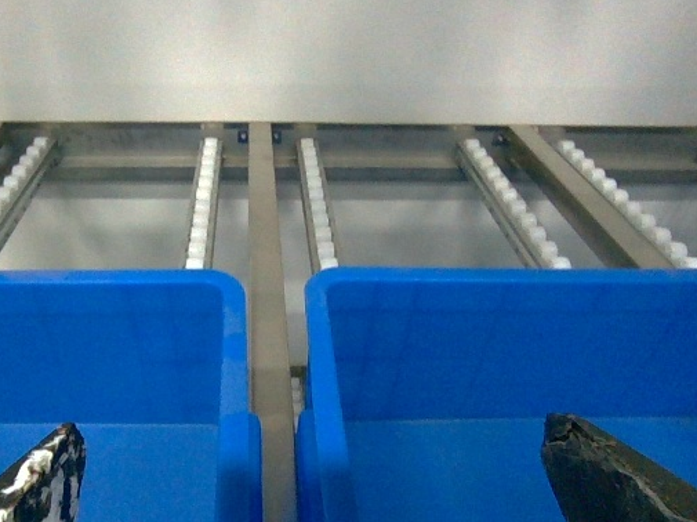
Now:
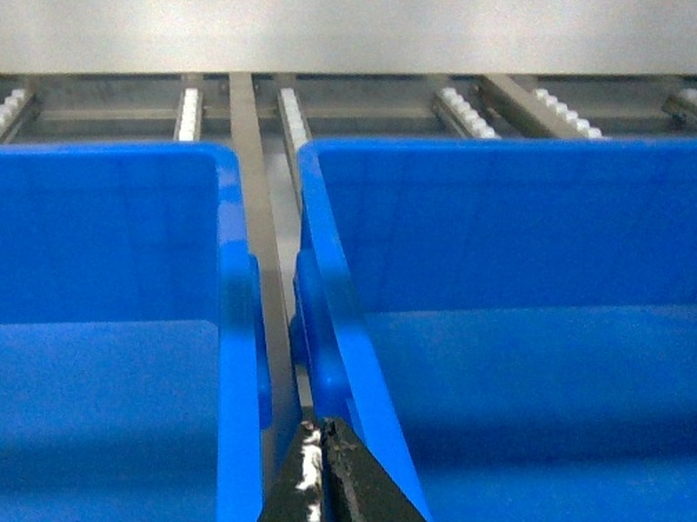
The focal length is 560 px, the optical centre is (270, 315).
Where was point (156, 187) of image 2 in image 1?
[163, 312]
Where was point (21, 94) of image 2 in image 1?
[43, 142]
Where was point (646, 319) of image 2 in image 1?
[665, 434]
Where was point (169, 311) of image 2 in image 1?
[175, 417]
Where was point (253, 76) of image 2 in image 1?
[273, 126]
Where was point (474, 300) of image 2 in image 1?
[485, 410]
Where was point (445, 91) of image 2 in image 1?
[468, 143]
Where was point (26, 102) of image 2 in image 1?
[48, 151]
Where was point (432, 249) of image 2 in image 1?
[443, 367]
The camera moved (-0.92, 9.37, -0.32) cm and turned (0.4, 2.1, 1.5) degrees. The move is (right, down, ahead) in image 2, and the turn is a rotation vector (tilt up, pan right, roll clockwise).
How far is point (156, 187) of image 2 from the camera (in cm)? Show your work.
Same point in image 1: (163, 312)
Lens distortion: small
With the camera's turn undone = (163, 312) rotated by (-0.4, -2.1, -1.5) degrees = (142, 319)
Disparity in y = 319 - 187 = 132 px
Pixels from centre = 319 - 315 = 4 px
Depth = (focal length · move down - pixels from centre · move ahead) / disparity = (560 · 9.37 - 4 · (-0.32)) / 132 = (5247.2 - (-1.28)) / 132 = 5248.48 / 132 = 39.8 cm
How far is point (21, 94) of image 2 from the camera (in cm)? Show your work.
Same point in image 1: (43, 142)
Lens distortion: small
With the camera's turn undone = (43, 142) rotated by (-0.4, -2.1, -1.5) degrees = (15, 150)
Disparity in y = 150 - 94 = 56 px
Pixels from centre = 150 - 315 = -165 px
Depth = (focal length · move down - pixels from centre · move ahead) / disparity = (560 · 9.37 - (-165) · (-0.32)) / 56 = (5247.2 - 52.8) / 56 = 5194.4 / 56 = 92.8 cm
